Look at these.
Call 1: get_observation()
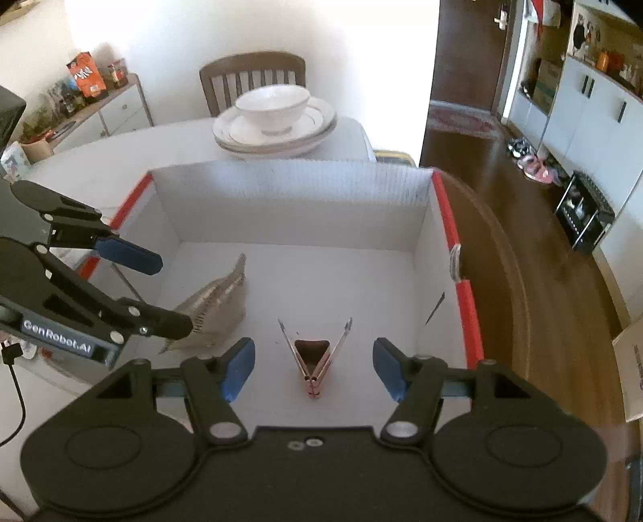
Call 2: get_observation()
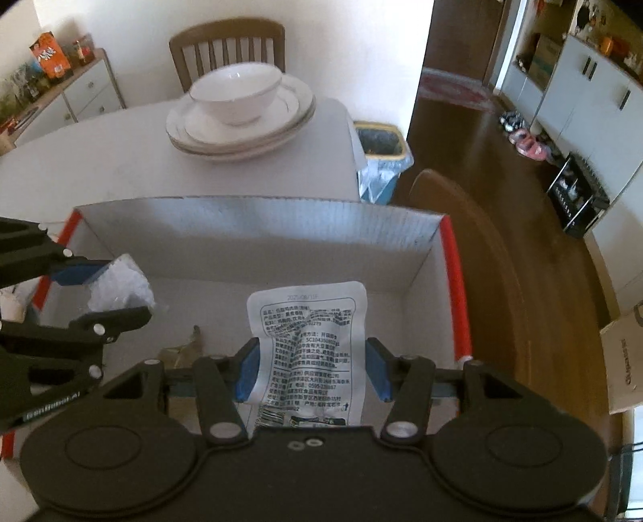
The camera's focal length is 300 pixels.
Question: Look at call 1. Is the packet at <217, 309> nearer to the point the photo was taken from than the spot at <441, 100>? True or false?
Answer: true

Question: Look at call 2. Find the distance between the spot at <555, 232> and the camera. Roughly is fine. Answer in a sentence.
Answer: The range from the camera to the spot at <555, 232> is 1211 mm.

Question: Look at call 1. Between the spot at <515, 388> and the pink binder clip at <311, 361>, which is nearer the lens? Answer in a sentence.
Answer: Comparing the pink binder clip at <311, 361> with the spot at <515, 388>, the nearer to the camera is the spot at <515, 388>.

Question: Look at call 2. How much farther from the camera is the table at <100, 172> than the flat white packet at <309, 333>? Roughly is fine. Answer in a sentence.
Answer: The depth gap between the flat white packet at <309, 333> and the farther table at <100, 172> is 207 mm.

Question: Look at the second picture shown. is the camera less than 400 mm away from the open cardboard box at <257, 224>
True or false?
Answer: true

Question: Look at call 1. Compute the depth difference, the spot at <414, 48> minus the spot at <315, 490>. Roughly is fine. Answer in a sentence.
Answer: Compared with the spot at <315, 490>, the spot at <414, 48> is farther from the lens by 783 mm.

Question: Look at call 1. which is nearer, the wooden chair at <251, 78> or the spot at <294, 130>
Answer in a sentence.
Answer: Between the wooden chair at <251, 78> and the spot at <294, 130>, the one more in the foreground is the spot at <294, 130>.

